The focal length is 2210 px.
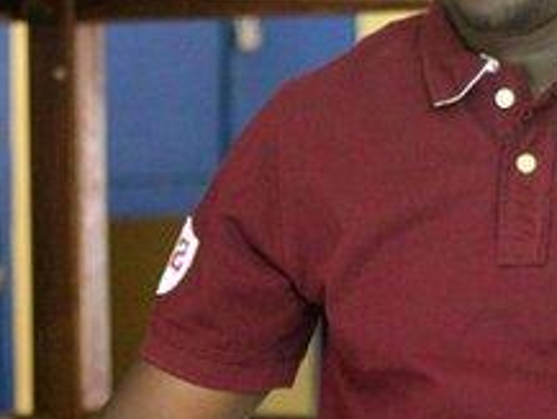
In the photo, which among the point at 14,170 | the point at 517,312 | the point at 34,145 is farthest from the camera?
the point at 14,170

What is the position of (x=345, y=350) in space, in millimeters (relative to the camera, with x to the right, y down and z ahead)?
(53, 111, 1743)

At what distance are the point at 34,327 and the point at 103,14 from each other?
50cm

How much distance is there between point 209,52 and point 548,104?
382 centimetres

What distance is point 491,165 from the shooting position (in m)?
1.69

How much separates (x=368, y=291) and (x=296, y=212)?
0.11m

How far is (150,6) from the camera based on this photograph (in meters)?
3.39

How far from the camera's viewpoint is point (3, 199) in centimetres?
516

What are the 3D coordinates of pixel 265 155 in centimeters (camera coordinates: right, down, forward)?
(-1, -4, 181)

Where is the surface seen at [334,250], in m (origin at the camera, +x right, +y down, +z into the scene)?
(0.04, 0.03, 1.75)

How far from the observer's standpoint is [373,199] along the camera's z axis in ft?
5.65

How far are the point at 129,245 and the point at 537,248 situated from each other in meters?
4.11

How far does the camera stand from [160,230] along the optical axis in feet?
18.7

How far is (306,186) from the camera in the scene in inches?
69.8

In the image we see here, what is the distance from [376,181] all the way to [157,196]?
12.2ft

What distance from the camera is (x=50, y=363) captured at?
3388 mm

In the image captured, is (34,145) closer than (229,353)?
No

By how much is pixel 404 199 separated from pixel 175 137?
149 inches

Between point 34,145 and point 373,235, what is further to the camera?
point 34,145

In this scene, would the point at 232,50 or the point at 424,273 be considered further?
the point at 232,50

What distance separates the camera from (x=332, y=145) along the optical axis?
177 centimetres

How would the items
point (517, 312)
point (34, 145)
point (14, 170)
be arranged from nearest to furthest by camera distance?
1. point (517, 312)
2. point (34, 145)
3. point (14, 170)

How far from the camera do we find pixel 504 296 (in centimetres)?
166
